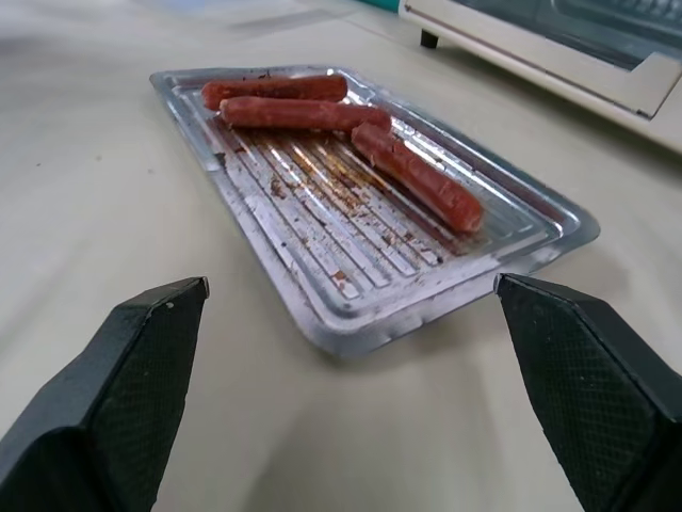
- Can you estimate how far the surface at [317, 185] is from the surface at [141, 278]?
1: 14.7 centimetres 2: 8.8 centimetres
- 2: 8.8 centimetres
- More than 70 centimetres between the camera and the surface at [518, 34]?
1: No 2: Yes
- 1: No
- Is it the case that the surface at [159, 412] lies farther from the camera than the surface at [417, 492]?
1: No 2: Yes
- 1: No
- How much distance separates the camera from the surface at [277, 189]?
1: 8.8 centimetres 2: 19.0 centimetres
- 2: 19.0 centimetres
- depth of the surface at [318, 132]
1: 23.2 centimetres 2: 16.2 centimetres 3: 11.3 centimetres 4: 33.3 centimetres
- 1: 23.2 centimetres
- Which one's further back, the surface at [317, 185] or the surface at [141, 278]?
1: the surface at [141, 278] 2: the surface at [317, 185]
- 2: the surface at [317, 185]
